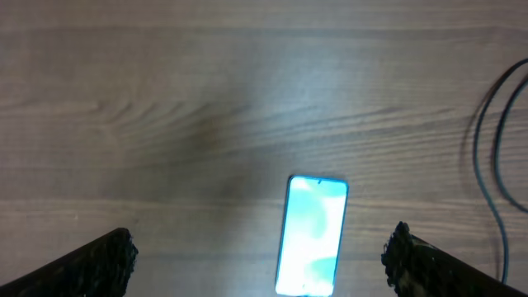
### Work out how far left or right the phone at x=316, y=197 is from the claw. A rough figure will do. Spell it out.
right by sixty-five millimetres

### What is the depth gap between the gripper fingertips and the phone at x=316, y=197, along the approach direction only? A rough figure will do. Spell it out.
two hundred four millimetres

